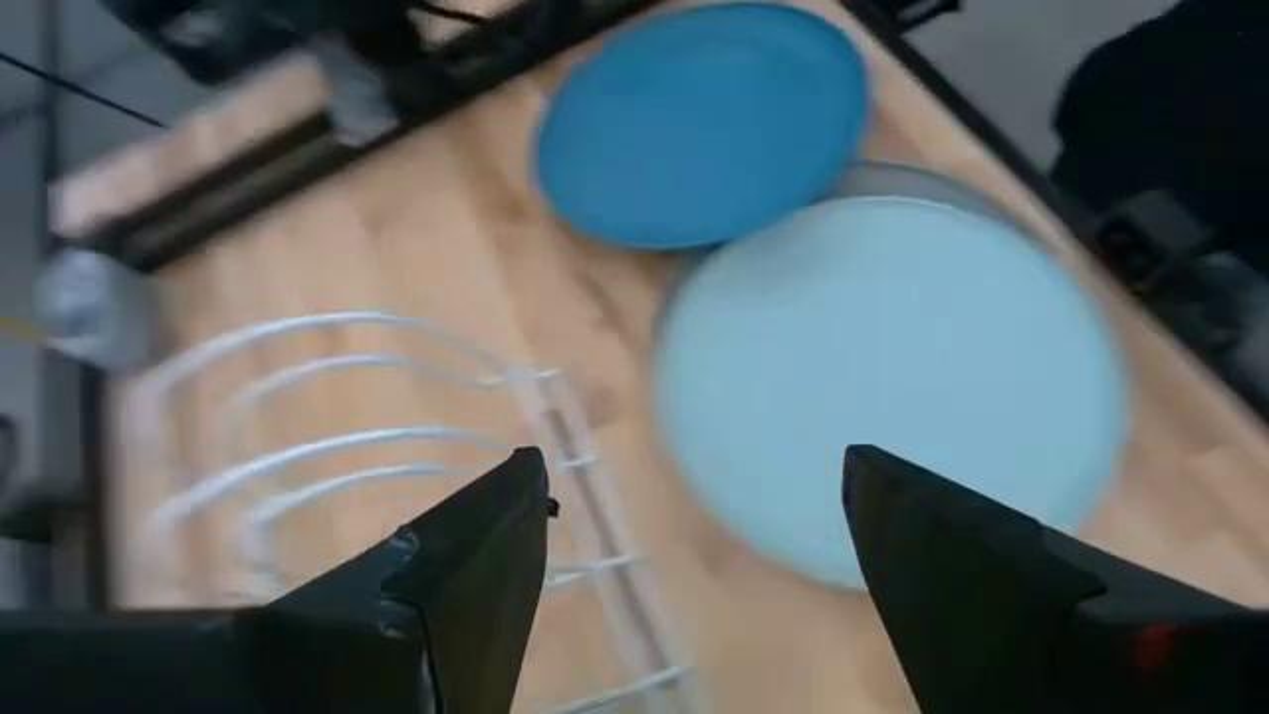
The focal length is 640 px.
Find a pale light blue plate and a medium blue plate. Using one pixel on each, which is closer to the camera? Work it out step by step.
Pale light blue plate: at (893, 387), depth ≈ 42.0 cm
Medium blue plate: at (698, 119), depth ≈ 53.3 cm
Compare the depths: 42.0 < 53.3
Closer: pale light blue plate
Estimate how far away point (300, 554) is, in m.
0.466
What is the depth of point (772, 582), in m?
0.390
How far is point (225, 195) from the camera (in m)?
0.605
